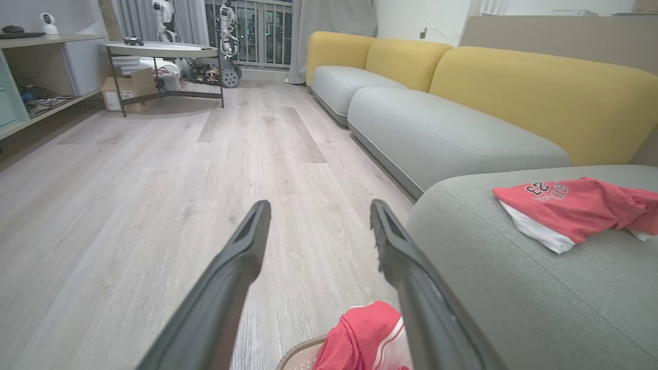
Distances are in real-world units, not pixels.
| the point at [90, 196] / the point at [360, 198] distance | 111 cm. |
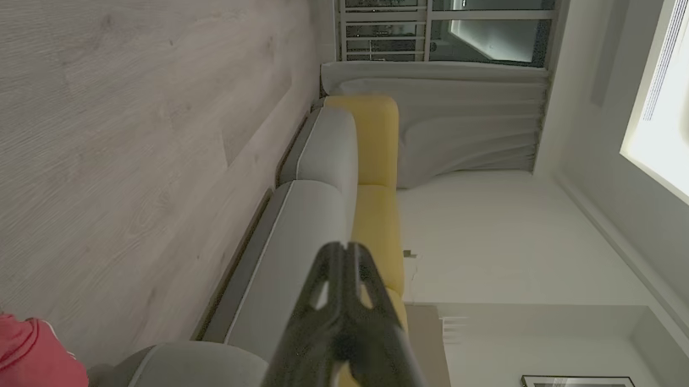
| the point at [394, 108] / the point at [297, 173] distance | 136 cm. |
